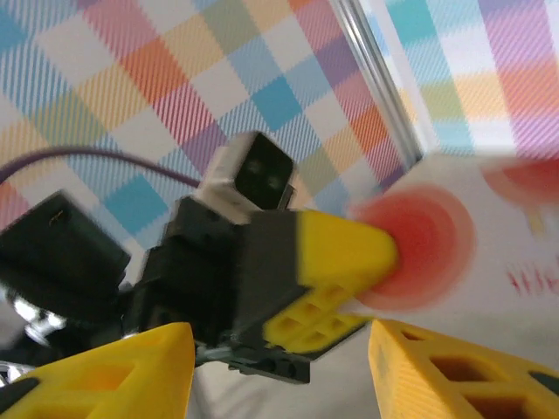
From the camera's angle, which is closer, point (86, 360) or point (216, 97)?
point (86, 360)

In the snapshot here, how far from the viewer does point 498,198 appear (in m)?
0.576

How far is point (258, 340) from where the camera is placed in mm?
140

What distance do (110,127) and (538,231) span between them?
70.0cm

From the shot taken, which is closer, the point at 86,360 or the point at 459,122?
the point at 86,360

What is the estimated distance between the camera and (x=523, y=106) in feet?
1.932

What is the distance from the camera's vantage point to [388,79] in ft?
2.616

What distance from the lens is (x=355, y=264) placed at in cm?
12.8

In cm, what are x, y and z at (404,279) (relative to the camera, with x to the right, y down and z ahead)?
(4.9, 2.6, 12.9)

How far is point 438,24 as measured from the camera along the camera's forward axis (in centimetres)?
62.3

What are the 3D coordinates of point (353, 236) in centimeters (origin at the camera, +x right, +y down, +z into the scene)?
(3.1, 1.0, 13.6)

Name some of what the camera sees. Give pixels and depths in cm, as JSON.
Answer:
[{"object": "red-disc card", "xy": [437, 236], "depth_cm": 12.9}]

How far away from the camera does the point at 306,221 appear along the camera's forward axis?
13.9cm

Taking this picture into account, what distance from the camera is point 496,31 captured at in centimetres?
55.0

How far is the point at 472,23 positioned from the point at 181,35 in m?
0.508

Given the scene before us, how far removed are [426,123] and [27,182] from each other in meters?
0.816

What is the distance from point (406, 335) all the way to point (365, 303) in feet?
0.181
